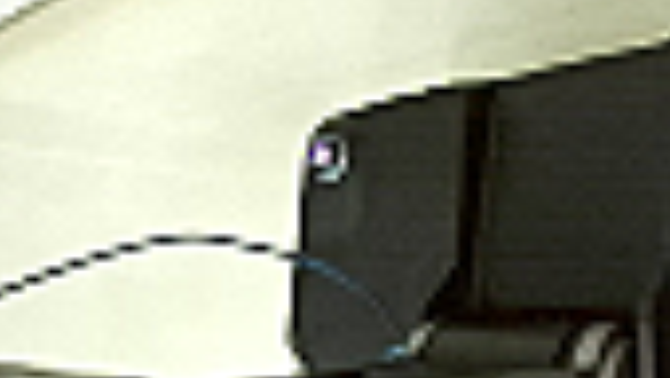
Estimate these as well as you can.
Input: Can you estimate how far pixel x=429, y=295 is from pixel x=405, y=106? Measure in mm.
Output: 204 millimetres.
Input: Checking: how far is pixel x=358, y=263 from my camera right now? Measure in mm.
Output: 744 millimetres.
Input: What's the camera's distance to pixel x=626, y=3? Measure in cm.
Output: 84.5 centimetres.
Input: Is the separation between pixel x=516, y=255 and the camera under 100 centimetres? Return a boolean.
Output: True
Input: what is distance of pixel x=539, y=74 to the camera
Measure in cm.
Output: 68.7 centimetres.
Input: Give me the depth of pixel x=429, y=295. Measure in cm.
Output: 66.2 centimetres.
